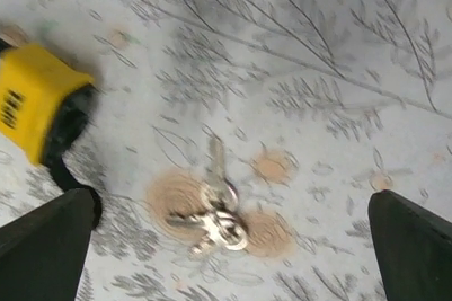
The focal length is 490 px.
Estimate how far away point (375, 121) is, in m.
0.202
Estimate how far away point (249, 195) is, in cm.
23.4
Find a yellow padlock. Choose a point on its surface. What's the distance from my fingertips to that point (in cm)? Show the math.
Where the fingertips would meet: pixel (230, 201), depth ≈ 14.9 cm
Yellow padlock: pixel (27, 99), depth ≈ 21.0 cm
Ahead = object depth - fingertip depth = 21.0 - 14.9 = 6.1 cm
Right of the fingertips ≈ -8.8 cm
Down from the fingertips ≈ -3.6 cm
Distance = √(ahead² + right² + down²) = √(6.1² + (-8.8)² + (-3.6)²) = 11.3 cm
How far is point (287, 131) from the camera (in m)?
0.214
